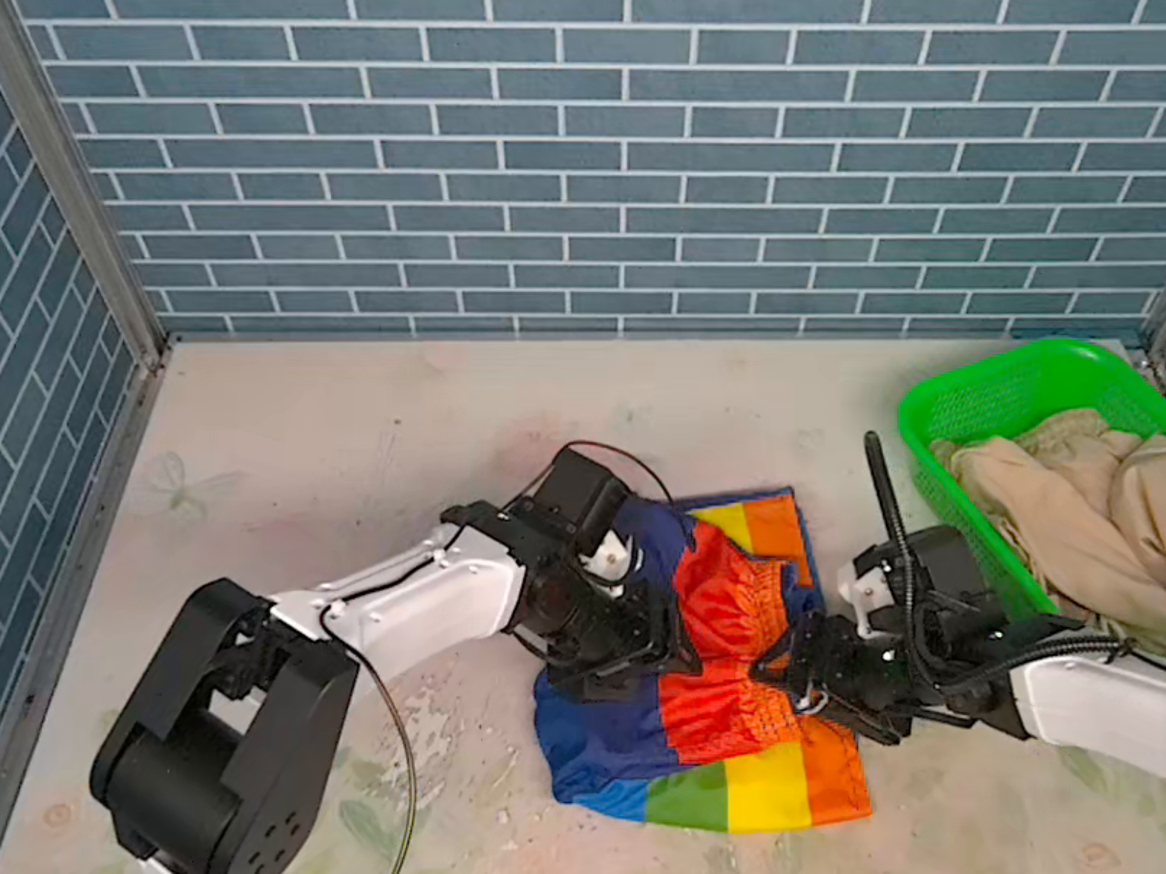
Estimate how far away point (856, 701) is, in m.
0.82
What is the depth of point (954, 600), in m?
0.74
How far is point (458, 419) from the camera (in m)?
1.17
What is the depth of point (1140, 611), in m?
0.91
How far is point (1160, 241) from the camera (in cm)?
117.7
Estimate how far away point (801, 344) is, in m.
1.27
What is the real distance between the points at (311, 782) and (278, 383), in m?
0.78
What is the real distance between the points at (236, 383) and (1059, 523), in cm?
89.9
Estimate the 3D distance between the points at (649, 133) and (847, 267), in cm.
28.7
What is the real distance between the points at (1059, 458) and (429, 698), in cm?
65.1
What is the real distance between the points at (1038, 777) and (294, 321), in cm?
93.2
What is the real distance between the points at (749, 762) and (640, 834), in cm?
10.7
